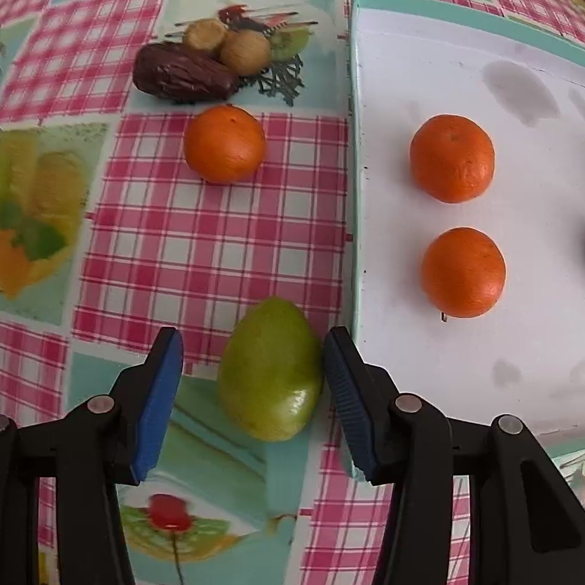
Someone directly behind the camera, looking where it looks, wants to face the dark date seen at column 174, row 72. Should they turn left or right?
=> left
Going sideways from the right border of the picture to the dark date seen at column 174, row 72, would the path cross the green fruit seen at column 272, row 358's horizontal position?
=> yes
